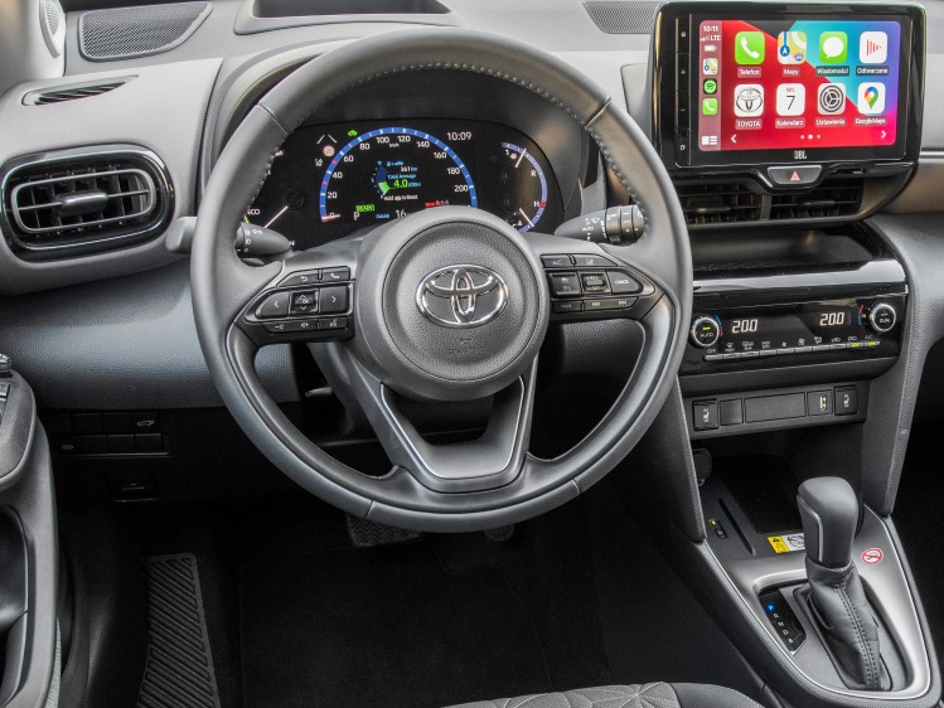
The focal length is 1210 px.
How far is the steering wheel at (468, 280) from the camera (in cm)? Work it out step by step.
Edge pixels: (438, 28), (438, 533)
True size ≈ 37.2 cm
Apparent size = 533 - 28 = 505 px
Distance from the camera = focal length · true size / apparent size = 1210 · 37.2 / 505 = 89.1 cm
